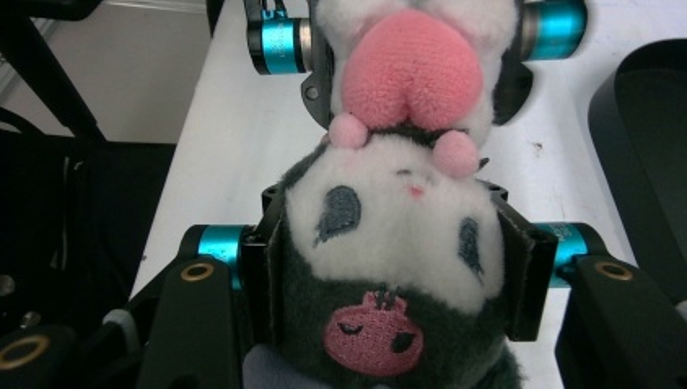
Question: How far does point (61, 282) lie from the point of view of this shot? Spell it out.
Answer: thirty-six centimetres

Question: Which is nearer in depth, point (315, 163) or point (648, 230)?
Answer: point (315, 163)

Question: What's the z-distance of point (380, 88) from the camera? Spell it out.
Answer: six centimetres

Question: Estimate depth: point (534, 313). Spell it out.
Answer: seven centimetres

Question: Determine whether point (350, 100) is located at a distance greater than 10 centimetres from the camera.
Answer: no

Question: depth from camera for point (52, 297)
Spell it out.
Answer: thirty-five centimetres

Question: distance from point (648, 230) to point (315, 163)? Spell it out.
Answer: twenty-three centimetres

